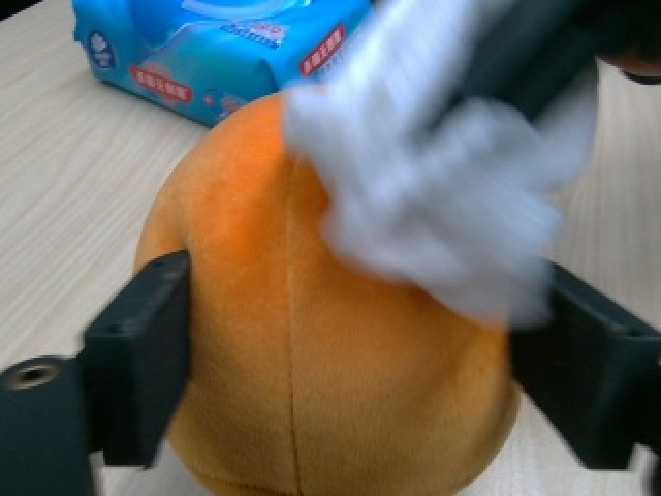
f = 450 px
From the lens, the orange plush ball seen at (x=284, y=350) is about 3 inches away.
The camera is separated from point (x=496, y=422) by 3 inches.
The z-distance from the camera to point (x=339, y=451) is 3 inches.
The z-distance from the camera to point (x=116, y=211) is 10 inches.
